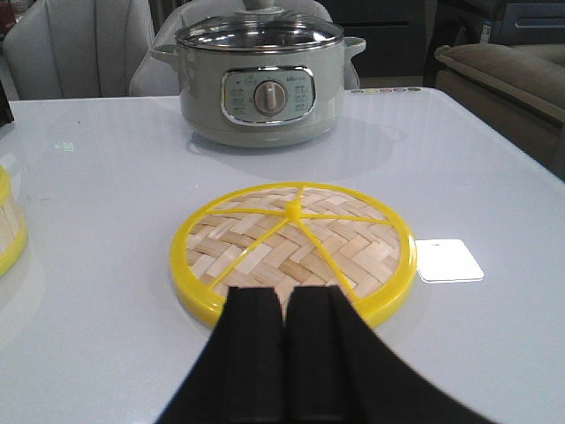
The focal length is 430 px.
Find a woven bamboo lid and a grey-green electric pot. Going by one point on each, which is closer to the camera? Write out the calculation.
Woven bamboo lid: pixel (281, 236), depth ≈ 36.9 cm
Grey-green electric pot: pixel (259, 70), depth ≈ 53.4 cm
Compare the depths: 36.9 < 53.4
Answer: woven bamboo lid
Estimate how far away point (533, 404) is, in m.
0.272
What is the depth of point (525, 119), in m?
1.224
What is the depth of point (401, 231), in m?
0.401
